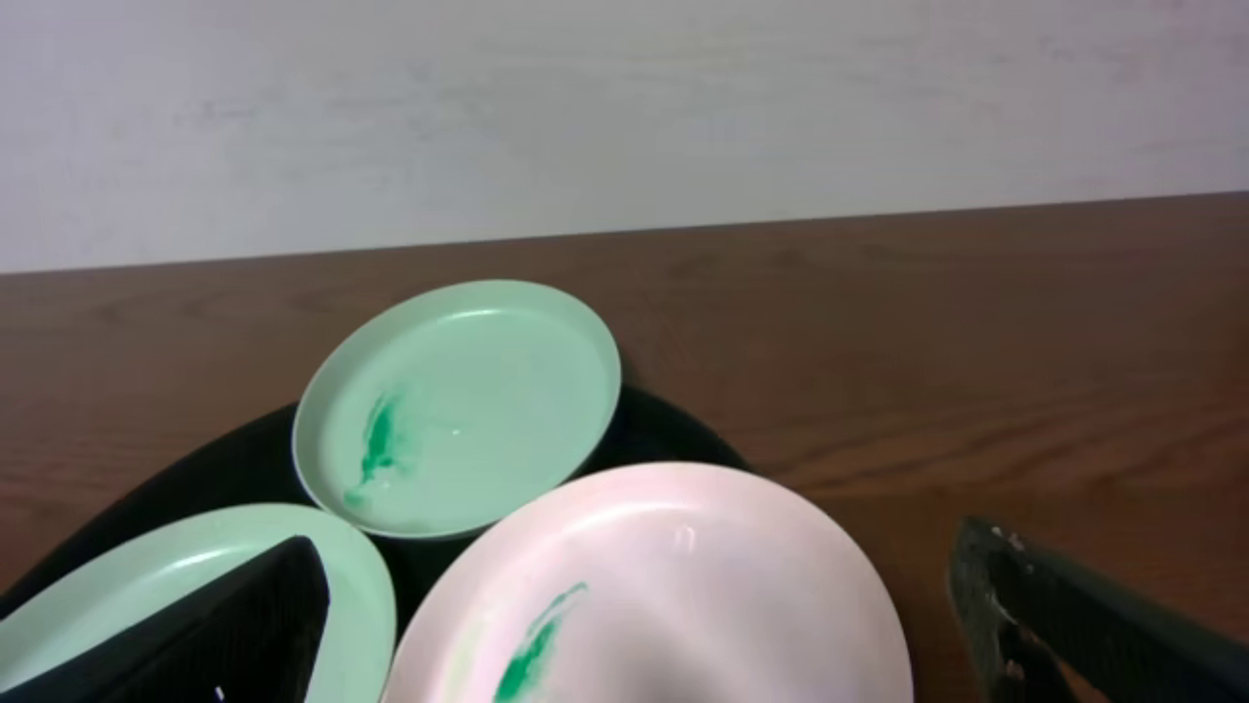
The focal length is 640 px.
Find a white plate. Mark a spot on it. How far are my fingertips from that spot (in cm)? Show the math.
Where the fingertips would meet: pixel (617, 581), depth ~ 9.5 cm
White plate: pixel (670, 584), depth ~ 26.1 cm
Forward = object depth - fingertip depth = 26.1 - 9.5 = 16.6 cm
Right of the fingertips ~ 2.1 cm
Down from the fingertips ~ 6.3 cm
Straight-line distance = sqrt(forward**2 + right**2 + down**2) = sqrt(16.6**2 + 2.1**2 + 6.3**2) = 17.9 cm
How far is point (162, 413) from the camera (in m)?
0.433
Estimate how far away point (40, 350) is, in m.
0.526
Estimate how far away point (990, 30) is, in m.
0.494
